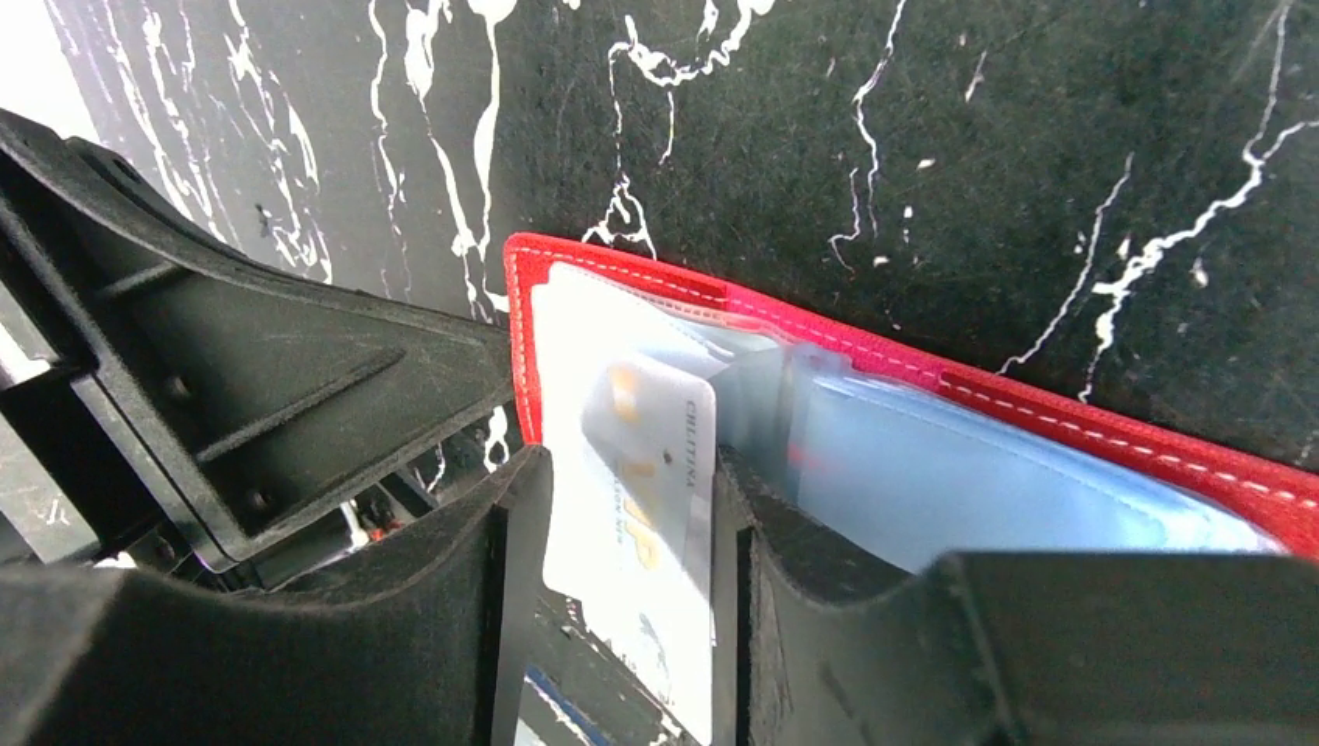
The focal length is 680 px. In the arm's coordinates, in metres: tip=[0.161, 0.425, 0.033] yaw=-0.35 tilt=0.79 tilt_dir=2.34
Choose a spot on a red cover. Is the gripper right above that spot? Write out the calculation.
Red cover: pixel (1257, 488)
Spot straight below the gripper: (625, 459)
Offset right in the picture ≈ 0.097 m
Offset up in the picture ≈ 0.038 m, ignoring height (the point only appears below the landing spot because of the viewpoint)
Picture right, in the arm's axes = (cos(yaw), sin(yaw)) = (cos(-0.35), sin(-0.35)) = (0.939, -0.343)
Picture up, in the arm's axes = (-sin(yaw), cos(yaw)) = (0.343, 0.939)
Move = offset right * picture right + offset up * picture up = 0.097 * (0.939, -0.343) + 0.038 * (0.343, 0.939) = (0.104, 0.002) m
New position = tip + move = (0.161, 0.425) + (0.104, 0.002) = (0.265, 0.427) m
Length of the move = sqrt(0.104^2 + 0.002^2) = 0.104 m
Lined up (within 0.02 m)? 0.104 >= 0.02, so no
